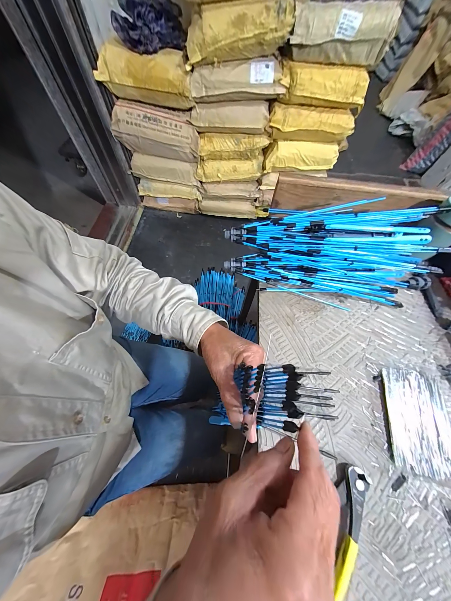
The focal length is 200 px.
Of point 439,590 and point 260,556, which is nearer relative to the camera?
point 260,556

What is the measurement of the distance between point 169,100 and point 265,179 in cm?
61.8

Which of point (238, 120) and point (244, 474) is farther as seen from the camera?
point (238, 120)

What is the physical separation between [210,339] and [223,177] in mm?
1265

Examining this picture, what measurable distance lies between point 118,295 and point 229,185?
48.05 inches

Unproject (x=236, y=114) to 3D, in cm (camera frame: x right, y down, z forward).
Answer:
(5.5, -92.8, 97.9)

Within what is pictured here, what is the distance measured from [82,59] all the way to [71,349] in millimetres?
1294

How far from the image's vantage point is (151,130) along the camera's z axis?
1015 mm

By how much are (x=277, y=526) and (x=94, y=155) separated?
1628mm

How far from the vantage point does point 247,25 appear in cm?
72.5

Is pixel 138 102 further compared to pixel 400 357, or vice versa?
pixel 138 102

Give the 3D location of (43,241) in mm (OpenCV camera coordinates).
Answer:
(-176, -58, 190)

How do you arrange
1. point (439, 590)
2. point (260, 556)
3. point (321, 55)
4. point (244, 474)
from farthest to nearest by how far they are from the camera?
1. point (321, 55)
2. point (439, 590)
3. point (244, 474)
4. point (260, 556)

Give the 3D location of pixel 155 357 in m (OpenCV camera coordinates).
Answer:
(-0.176, 0.144, 0.496)

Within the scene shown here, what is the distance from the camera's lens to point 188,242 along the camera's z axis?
53.12 inches

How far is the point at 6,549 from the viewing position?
137mm

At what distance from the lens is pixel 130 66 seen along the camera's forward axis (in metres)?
0.841

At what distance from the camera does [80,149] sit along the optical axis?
114.1 cm

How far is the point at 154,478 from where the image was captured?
15.92 inches

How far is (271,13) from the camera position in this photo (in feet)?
2.354

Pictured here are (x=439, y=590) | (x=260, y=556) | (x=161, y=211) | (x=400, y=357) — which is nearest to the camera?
(x=260, y=556)

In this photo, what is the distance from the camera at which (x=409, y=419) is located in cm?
27.3

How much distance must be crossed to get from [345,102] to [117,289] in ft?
4.304
